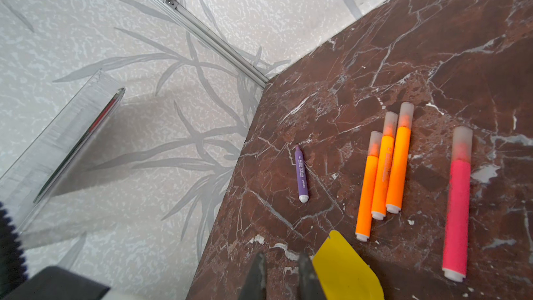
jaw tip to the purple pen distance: 11.3 in.
